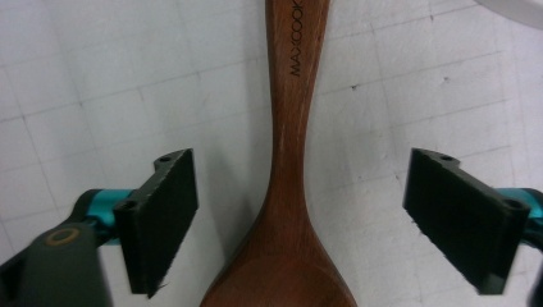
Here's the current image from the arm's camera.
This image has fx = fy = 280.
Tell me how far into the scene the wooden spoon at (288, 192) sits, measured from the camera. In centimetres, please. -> 10.2 centimetres
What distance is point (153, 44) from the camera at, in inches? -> 4.0 inches
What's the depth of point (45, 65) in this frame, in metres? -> 0.103 metres
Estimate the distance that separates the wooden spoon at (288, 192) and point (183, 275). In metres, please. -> 0.060 metres
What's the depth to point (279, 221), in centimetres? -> 10.3 centimetres
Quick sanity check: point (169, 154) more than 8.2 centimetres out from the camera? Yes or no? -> Yes
